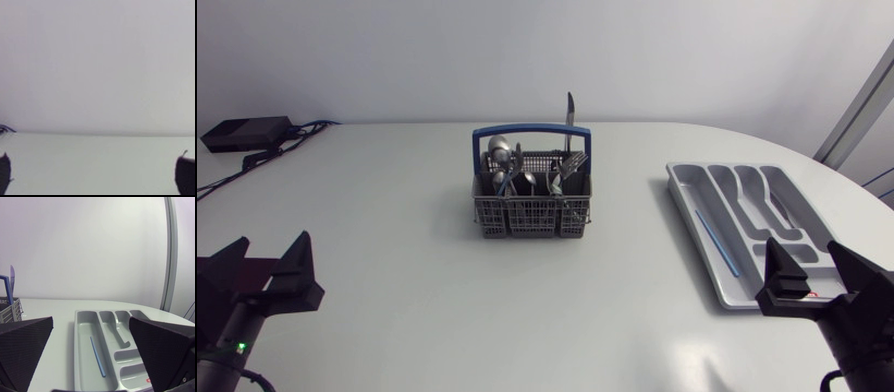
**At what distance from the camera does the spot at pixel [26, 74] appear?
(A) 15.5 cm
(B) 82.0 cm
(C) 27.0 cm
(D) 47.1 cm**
B

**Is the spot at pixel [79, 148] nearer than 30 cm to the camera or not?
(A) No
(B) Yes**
A

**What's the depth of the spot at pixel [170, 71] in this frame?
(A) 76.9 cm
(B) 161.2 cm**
A

